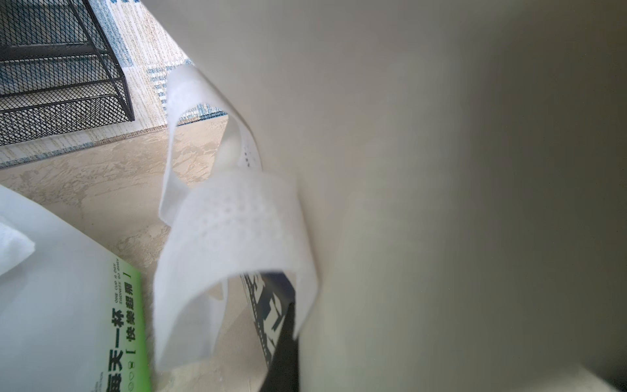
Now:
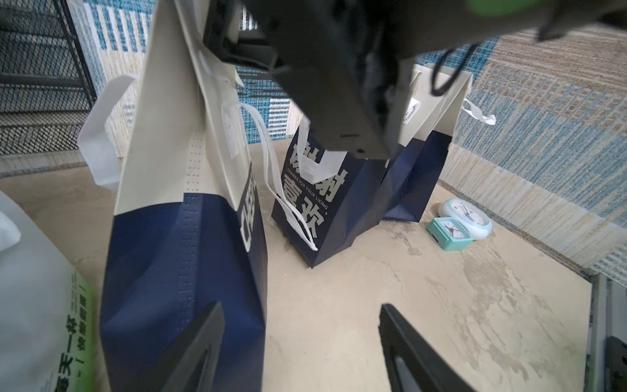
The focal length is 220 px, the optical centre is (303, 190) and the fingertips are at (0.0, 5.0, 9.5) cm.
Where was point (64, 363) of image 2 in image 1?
[113, 360]
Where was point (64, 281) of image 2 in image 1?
[105, 272]
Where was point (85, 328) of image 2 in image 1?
[133, 316]
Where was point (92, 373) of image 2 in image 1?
[146, 359]
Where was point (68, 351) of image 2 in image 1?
[117, 346]
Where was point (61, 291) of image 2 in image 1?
[103, 283]
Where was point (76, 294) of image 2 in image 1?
[120, 283]
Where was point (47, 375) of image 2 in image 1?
[97, 377]
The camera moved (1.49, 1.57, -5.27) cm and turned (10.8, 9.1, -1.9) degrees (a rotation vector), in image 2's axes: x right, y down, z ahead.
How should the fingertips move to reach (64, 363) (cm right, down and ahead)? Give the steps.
In image 1: (113, 360)
Lens distortion: small
Corrected for the turn = (113, 360) rotated by (-10.8, -9.1, 1.9) degrees = (-24, 477)
Shift in y = 477 - 363 = 114 px
Pixels from centre = 477 - 190 = 287 px
Depth = (focal length × move down - pixels from centre × move ahead) / shift = (220 × 1.57 - 287 × (-5.27)) / 114 = (345.4 - (-1512.49)) / 114 = 1857.89 / 114 = 16.3 cm
Right of the camera ≈ -17.8 cm
Down from the camera ≈ 12.1 cm
Offset = (right, down, depth) - fingertips = (-17.8, 12.1, 16.3) - (0.0, 5.0, 9.5) = (-17.8, 7.1, 6.8) cm
Between the fingers? no
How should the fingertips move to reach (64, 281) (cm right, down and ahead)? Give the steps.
In image 1: (105, 272)
Lens distortion: small
Corrected for the turn = (105, 272) rotated by (-10.8, -9.1, 1.9) degrees = (-2, 337)
Shift in x = -2 - 64 = -66 px
Pixels from centre = -2 - 303 = -305 px
Depth = (focal length × move right - pixels from centre × move ahead) / shift = (220 × 1.49 - (-305) × (-5.27)) / (-66) = (327.8 - 1607.35) / (-66) = -1279.55 / (-66) = 19.4 cm
Right of the camera ≈ -21.2 cm
Down from the camera ≈ 7.6 cm
Offset = (right, down, depth) - fingertips = (-21.2, 7.6, 19.4) - (0.0, 5.0, 9.5) = (-21.2, 2.6, 9.9) cm
Between the fingers? no
